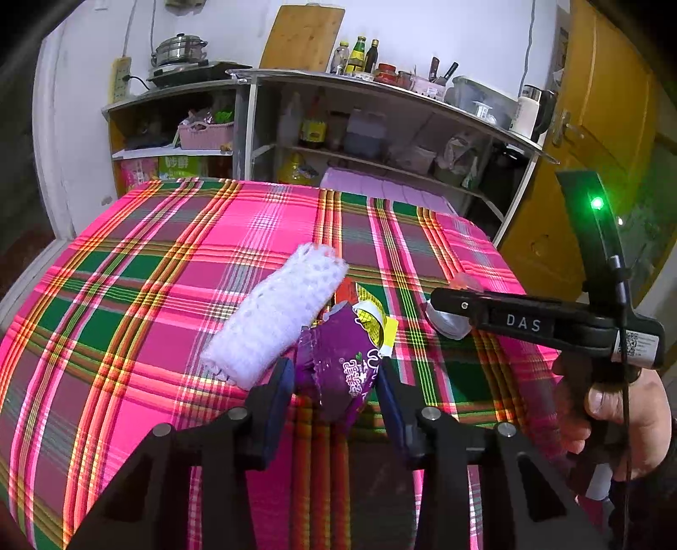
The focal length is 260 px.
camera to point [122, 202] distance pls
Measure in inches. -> 10.6 in
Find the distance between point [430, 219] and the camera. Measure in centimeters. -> 34.9 cm
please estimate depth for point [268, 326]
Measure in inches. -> 5.1 in
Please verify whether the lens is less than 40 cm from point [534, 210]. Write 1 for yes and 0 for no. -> 0
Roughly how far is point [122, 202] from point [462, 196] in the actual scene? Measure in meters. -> 1.415 m
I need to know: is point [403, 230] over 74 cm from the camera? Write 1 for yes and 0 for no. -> 0
